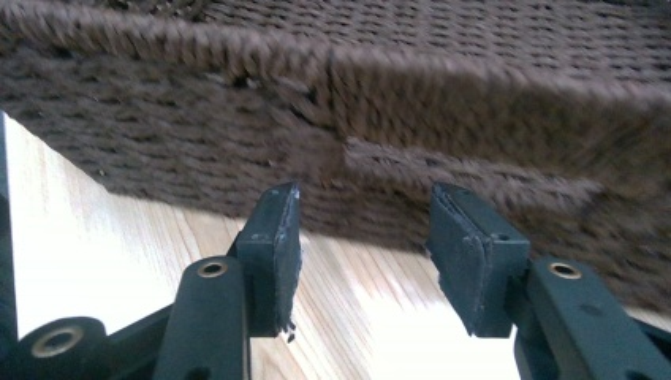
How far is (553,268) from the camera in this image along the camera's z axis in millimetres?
66

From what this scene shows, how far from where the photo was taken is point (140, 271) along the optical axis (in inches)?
6.96

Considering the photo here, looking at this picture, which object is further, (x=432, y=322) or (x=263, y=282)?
(x=432, y=322)

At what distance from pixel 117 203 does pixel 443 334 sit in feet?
0.621

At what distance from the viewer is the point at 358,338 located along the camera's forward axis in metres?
0.158

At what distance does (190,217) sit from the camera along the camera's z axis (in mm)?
191

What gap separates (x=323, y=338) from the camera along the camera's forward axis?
0.158 metres

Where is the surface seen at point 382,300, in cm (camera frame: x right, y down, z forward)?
(2.3, 5.4, 16.6)

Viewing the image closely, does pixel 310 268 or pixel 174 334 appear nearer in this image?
pixel 174 334

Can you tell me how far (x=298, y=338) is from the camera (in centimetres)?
15.9

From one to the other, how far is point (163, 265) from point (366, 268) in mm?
105

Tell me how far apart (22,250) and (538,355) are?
0.784 feet

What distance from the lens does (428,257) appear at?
0.577 ft

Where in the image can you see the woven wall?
(197, 129)

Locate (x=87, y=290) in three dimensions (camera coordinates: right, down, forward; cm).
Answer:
(-12.5, 5.1, 17.3)

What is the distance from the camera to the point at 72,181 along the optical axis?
0.676 ft
